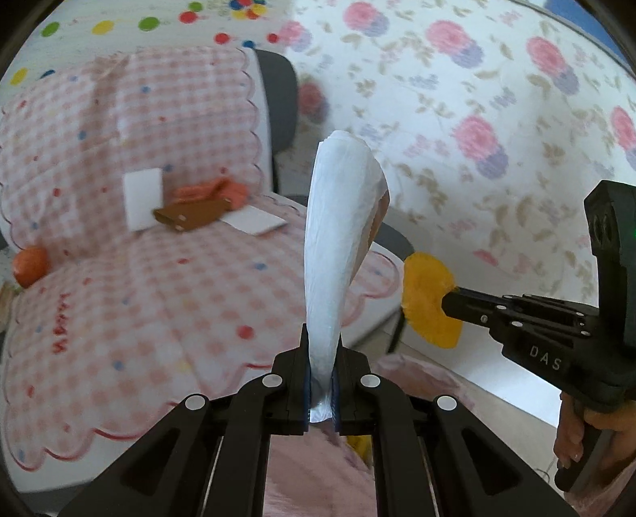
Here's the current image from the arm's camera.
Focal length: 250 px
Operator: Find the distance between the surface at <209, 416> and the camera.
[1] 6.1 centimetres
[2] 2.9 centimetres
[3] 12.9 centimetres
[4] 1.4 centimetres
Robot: [1] 6.1 centimetres
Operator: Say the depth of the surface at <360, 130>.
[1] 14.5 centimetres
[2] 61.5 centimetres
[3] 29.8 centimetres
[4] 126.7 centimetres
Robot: [2] 61.5 centimetres
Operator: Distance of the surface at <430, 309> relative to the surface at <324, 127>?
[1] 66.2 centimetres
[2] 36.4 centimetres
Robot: [1] 66.2 centimetres
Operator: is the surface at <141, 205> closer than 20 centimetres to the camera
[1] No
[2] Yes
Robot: [1] No
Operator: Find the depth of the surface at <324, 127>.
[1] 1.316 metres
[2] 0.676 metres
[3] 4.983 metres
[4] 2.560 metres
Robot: [2] 0.676 metres
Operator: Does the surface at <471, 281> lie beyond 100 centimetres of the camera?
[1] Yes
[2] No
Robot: [2] No
